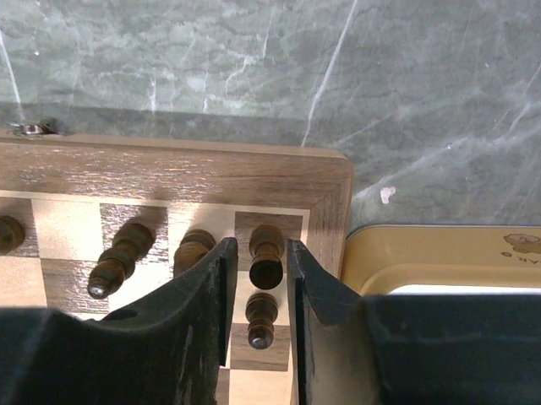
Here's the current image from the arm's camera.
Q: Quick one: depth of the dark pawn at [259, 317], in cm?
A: About 16.7 cm from the camera.
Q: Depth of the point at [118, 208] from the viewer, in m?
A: Roughly 0.167 m from the viewpoint.
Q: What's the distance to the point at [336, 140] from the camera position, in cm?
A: 18.1 cm from the camera.
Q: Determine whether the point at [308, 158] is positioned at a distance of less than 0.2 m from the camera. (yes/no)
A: yes
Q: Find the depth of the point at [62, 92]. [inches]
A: 6.8 in.
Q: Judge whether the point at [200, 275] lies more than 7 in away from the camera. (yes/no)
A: no
